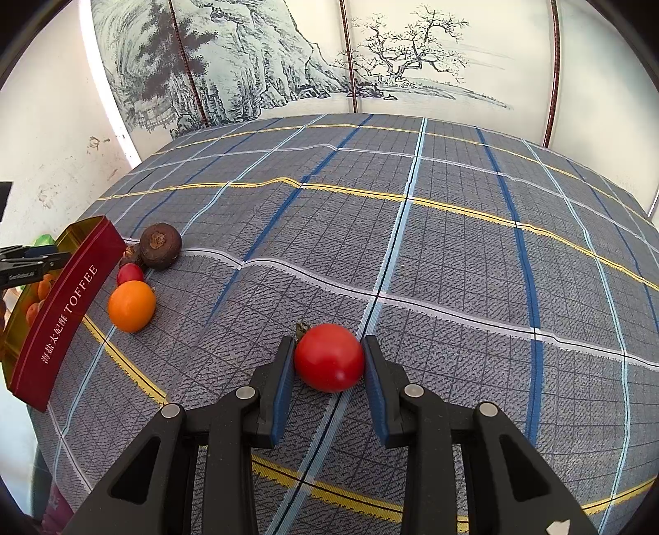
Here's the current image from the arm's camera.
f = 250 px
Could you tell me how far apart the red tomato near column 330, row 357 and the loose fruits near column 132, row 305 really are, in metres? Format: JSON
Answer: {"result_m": 0.143}
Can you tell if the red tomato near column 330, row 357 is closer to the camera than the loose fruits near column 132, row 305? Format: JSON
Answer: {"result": true}
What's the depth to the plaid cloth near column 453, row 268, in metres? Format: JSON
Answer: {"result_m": 0.155}
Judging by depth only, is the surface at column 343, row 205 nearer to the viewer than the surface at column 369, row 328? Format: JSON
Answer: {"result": false}
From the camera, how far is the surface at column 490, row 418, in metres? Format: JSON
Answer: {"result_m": 0.058}
